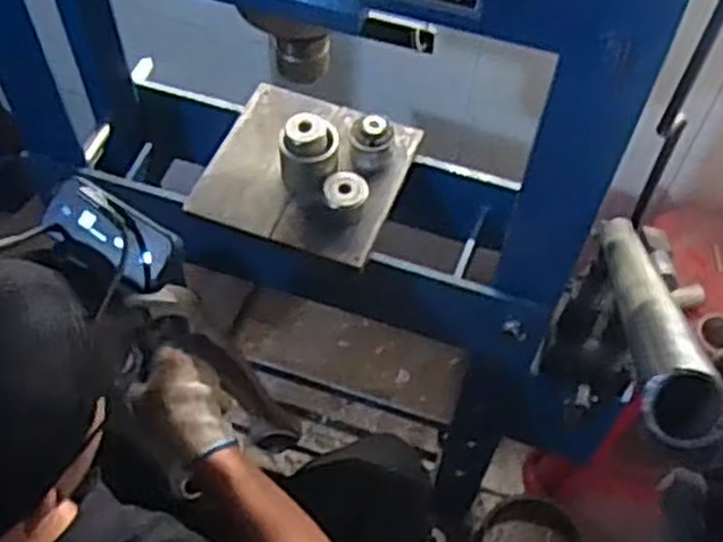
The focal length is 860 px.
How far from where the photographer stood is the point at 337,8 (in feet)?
2.027

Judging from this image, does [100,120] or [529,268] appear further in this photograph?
[100,120]

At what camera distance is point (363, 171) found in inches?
34.35

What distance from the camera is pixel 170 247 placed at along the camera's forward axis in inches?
23.76

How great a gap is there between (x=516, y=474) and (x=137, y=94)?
83.5 centimetres

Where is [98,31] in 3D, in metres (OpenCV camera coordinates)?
(-0.299, -0.273, 0.976)

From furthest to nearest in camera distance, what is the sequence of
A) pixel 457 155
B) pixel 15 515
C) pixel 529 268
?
pixel 457 155 → pixel 529 268 → pixel 15 515

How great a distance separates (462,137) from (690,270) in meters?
0.367

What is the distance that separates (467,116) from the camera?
1231mm

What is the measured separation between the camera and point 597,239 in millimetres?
852

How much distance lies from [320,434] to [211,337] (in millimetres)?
558

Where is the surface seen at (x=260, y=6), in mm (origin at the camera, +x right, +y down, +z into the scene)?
(-78, -204, 660)

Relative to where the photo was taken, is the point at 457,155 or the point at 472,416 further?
the point at 457,155

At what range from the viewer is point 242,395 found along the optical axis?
0.962 metres

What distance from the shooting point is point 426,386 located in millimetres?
1481

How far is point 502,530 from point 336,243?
2.261 ft

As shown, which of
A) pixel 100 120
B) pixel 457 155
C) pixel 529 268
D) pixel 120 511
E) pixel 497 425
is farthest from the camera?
pixel 457 155

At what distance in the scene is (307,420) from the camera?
4.779 ft

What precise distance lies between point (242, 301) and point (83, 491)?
803 millimetres

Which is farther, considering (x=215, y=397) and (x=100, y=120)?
(x=100, y=120)

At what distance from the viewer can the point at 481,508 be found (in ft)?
4.441

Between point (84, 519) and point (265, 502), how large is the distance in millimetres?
186

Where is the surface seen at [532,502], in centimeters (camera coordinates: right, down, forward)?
(27.3, 37.0, 136.4)
